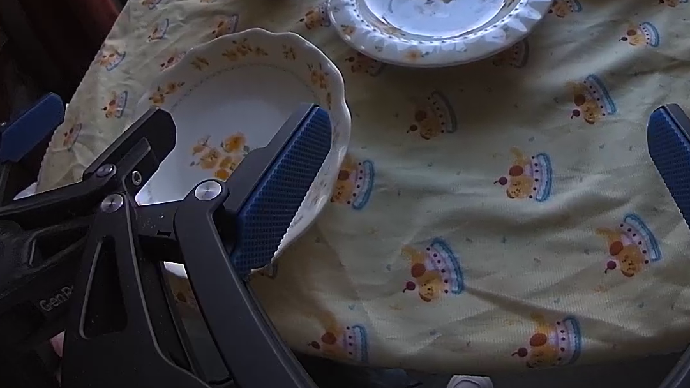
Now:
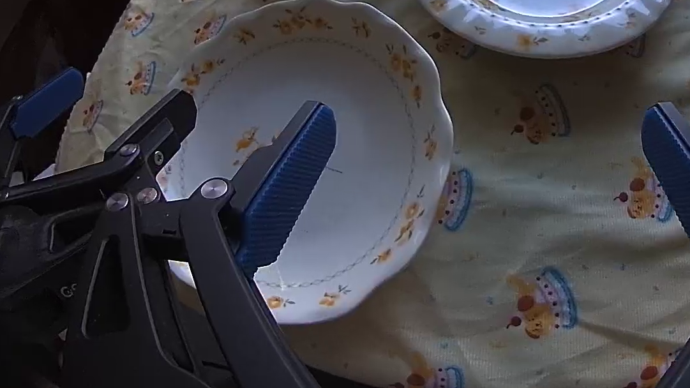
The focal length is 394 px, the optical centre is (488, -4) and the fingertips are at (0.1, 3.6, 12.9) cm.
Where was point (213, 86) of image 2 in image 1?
[175, 104]
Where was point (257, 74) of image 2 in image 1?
[209, 93]
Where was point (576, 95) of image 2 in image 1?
[462, 99]
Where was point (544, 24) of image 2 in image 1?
[431, 41]
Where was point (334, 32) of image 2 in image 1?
[269, 57]
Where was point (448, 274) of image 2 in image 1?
[354, 245]
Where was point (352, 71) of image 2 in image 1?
[282, 87]
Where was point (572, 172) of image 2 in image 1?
[458, 161]
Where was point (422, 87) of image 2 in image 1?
[332, 93]
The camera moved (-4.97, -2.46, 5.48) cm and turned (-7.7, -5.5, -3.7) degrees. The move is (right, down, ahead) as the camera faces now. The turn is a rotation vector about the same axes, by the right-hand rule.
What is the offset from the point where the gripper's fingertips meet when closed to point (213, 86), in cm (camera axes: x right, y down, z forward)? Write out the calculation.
Match in image 1: (175, 104)
Lens distortion: too large to triangulate
Estimated depth ≈ 22.6 cm
Right of the camera ≈ -19.6 cm
Down from the camera ≈ 6.4 cm
From the fingertips = (right, down, depth) - fingertips = (-19.6, 6.4, 22.6) - (0.1, 3.6, 12.9) = (-19.7, 2.8, 9.7) cm
Between the fingers? no
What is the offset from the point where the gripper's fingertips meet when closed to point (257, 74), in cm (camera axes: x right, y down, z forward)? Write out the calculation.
Match in image 1: (209, 93)
Lens distortion: too large to triangulate
Estimated depth ≈ 24.2 cm
Right of the camera ≈ -16.4 cm
Down from the camera ≈ 5.6 cm
From the fingertips = (right, down, depth) - fingertips = (-16.4, 5.6, 24.2) - (0.1, 3.6, 12.9) = (-16.5, 2.0, 11.3) cm
Between the fingers? no
